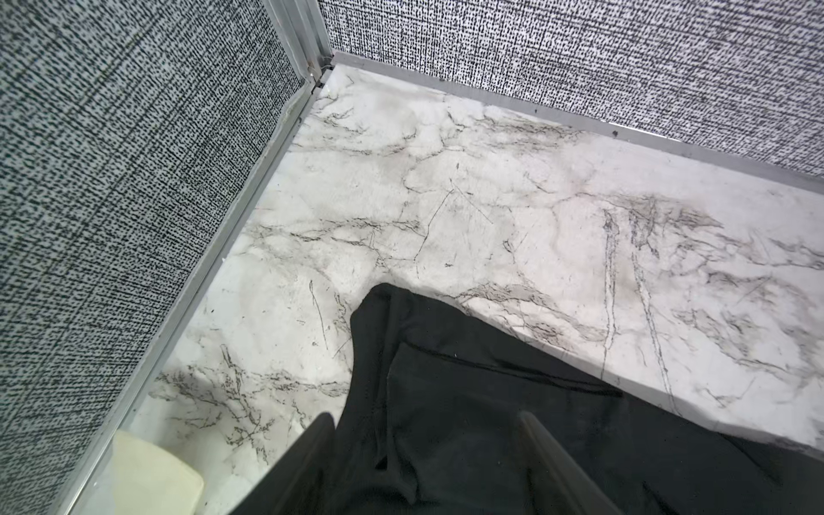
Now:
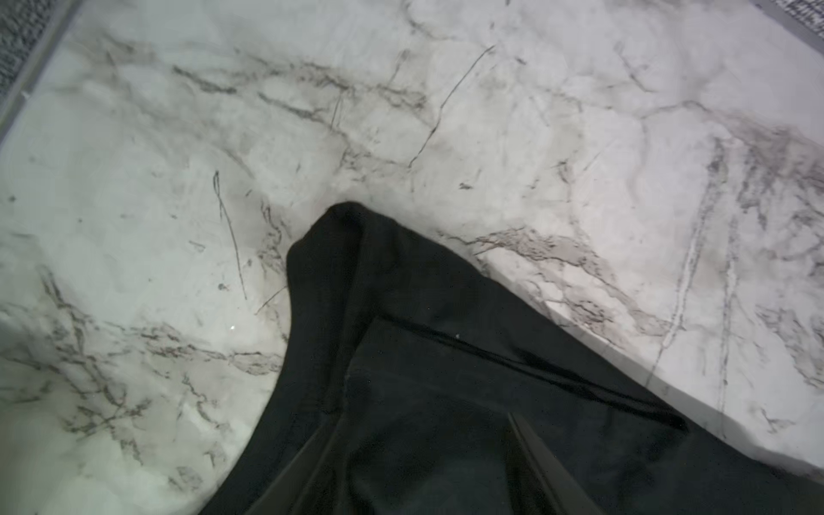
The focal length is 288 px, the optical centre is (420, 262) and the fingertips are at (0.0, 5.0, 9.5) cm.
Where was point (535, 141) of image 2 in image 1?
[486, 232]
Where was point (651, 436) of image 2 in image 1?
[600, 407]
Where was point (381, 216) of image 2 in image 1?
[401, 289]
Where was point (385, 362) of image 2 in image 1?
[409, 369]
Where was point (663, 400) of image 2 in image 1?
[618, 387]
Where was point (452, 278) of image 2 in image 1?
[446, 318]
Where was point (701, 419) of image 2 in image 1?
[654, 400]
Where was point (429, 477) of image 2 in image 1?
[445, 443]
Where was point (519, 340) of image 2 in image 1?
[496, 353]
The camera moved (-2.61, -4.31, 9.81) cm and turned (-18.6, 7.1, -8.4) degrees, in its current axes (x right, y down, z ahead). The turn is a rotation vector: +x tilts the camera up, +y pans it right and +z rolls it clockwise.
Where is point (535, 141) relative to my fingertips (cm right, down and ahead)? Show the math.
Match in image 1: (486, 232)
Lens distortion: small
Without the rotation = (486, 232) rotated by (18.6, -7.1, 8.4) degrees = (464, 141)
Shift in x = 464 - 535 = -71 px
Pixels from centre = 464 - 420 = 44 px
Depth = (focal length · move right - pixels from centre · move ahead) / shift = (288 · (-2.61) - 44 · 9.81) / (-71) = (-751.68 - 431.64) / (-71) = -1183.32 / (-71) = 16.7 cm
Right of the camera ≈ 6.6 cm
Down from the camera ≈ -6.5 cm
From the fingertips = (right, down, depth) - fingertips = (6.6, -6.5, 16.7) - (0.0, 5.0, 9.5) = (6.6, -11.5, 7.2) cm
Between the fingers? no
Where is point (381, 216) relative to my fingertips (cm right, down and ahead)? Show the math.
Match in image 1: (401, 289)
Lens distortion: small, but non-square pixels can throw off triangulation
Depth by eye ≈ 15.0 cm
Right of the camera ≈ -2.0 cm
Down from the camera ≈ -2.2 cm
From the fingertips = (right, down, depth) - fingertips = (-2.0, -2.2, 15.0) - (0.0, 5.0, 9.5) = (-2.0, -7.2, 5.5) cm
Between the fingers? no
